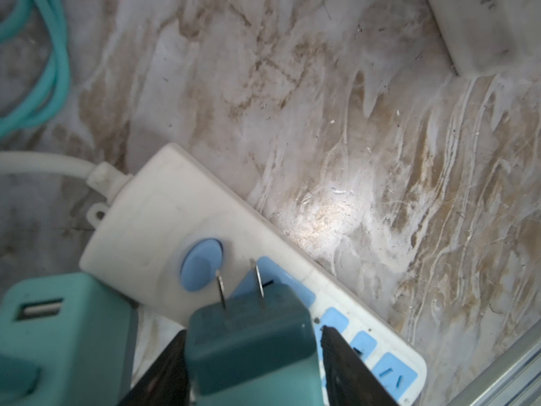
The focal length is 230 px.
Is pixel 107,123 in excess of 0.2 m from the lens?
nope

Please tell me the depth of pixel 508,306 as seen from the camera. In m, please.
approx. 0.197 m

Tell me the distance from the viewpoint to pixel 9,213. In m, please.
approx. 0.084 m

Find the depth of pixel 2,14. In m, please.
approx. 0.075 m

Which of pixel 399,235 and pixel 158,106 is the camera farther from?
pixel 399,235

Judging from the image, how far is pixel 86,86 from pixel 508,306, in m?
approx. 0.316 m

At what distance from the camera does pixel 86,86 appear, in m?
approx. 0.085 m

